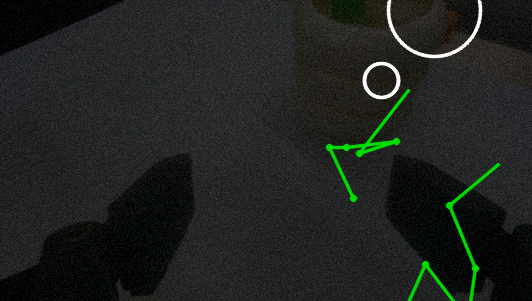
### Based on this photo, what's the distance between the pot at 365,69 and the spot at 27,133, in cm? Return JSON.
{"estimate_cm": 32.6}

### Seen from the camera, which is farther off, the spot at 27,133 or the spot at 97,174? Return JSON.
{"estimate": "spot at 27,133"}

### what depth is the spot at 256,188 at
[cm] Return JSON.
{"estimate_cm": 22.1}

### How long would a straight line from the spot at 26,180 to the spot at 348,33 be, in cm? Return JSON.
{"estimate_cm": 29.3}

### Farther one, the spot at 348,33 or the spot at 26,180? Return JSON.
{"estimate": "spot at 26,180"}

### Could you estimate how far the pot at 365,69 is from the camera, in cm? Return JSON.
{"estimate_cm": 17.0}

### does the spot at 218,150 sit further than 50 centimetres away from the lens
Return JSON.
{"estimate": false}

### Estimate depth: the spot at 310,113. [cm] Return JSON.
{"estimate_cm": 22.8}

